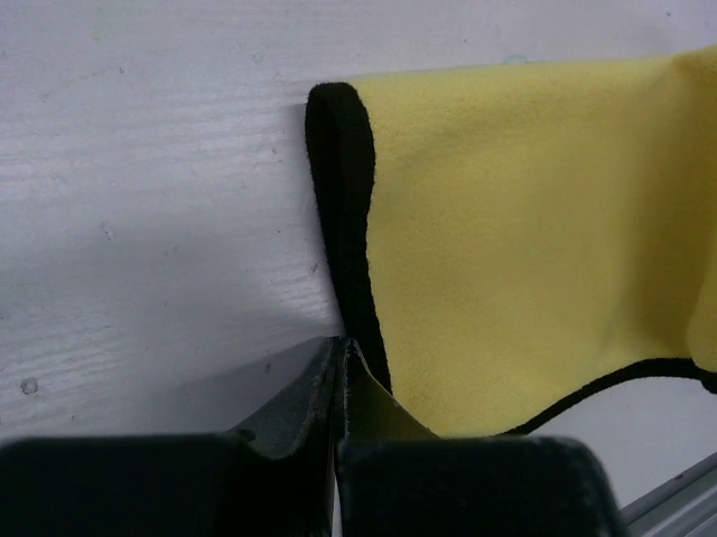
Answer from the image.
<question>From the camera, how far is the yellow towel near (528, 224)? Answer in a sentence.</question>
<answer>The yellow towel near (528, 224) appears at a camera distance of 17 centimetres.</answer>
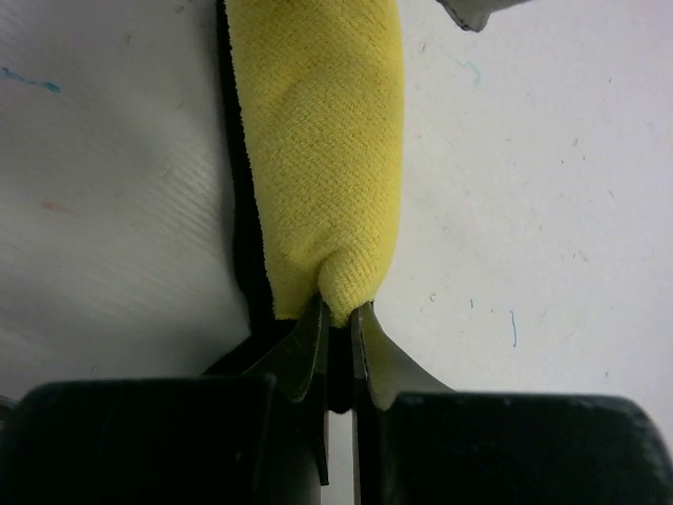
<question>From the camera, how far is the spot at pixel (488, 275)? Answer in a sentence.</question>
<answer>The spot at pixel (488, 275) appears at a camera distance of 24 centimetres.</answer>
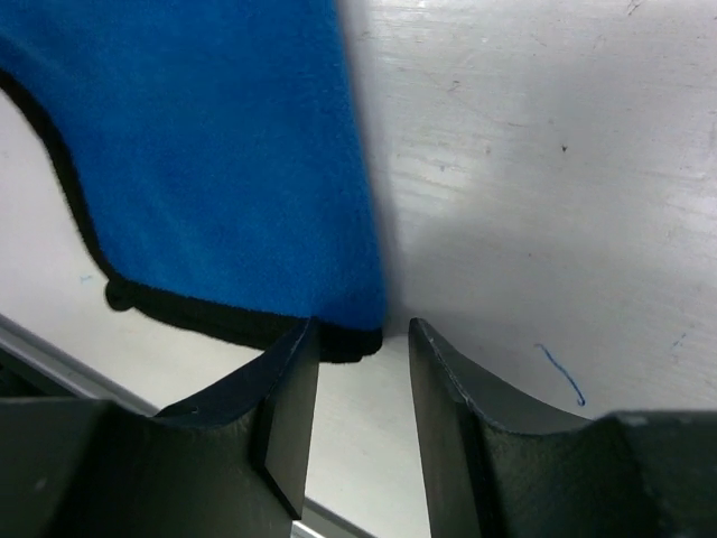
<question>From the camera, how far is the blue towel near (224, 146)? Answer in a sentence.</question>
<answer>The blue towel near (224, 146) appears at a camera distance of 16 centimetres.</answer>
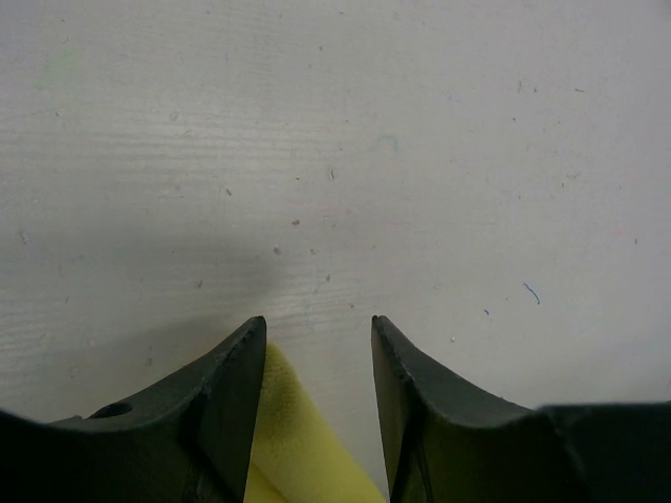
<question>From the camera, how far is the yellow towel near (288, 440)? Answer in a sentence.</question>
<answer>The yellow towel near (288, 440) appears at a camera distance of 16 centimetres.</answer>
